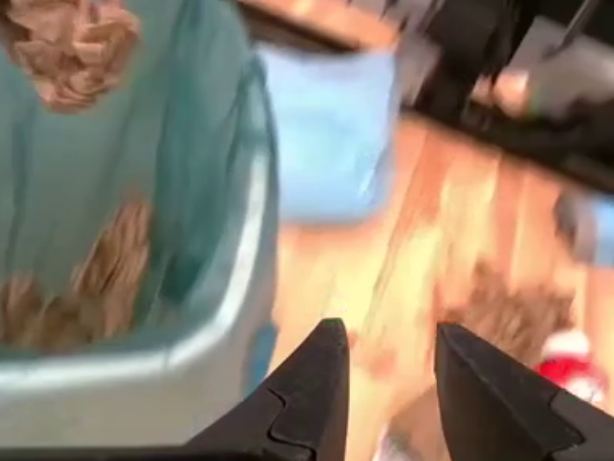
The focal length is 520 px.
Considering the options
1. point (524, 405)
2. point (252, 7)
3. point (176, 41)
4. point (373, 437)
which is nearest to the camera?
point (524, 405)

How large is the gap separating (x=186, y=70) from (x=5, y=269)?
6.85 inches

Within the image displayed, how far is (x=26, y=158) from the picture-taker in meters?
0.307

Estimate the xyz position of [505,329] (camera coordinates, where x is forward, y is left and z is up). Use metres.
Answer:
(0.475, -0.187, -0.093)

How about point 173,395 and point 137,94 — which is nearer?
point 173,395

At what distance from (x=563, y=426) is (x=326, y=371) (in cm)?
3.4

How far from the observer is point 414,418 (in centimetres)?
40.9

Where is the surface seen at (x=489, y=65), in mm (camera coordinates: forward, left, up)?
(581, -205, 185)

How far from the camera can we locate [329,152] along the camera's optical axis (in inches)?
21.10

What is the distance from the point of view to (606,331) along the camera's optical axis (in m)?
0.517

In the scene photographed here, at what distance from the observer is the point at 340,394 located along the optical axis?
82mm

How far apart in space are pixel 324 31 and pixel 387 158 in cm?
28.5

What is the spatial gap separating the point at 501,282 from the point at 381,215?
144mm

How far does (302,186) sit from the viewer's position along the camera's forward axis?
51.7 cm

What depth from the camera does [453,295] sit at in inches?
20.10

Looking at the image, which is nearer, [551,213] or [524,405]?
[524,405]

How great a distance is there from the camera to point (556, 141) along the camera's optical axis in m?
0.628

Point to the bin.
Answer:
[73, 278]
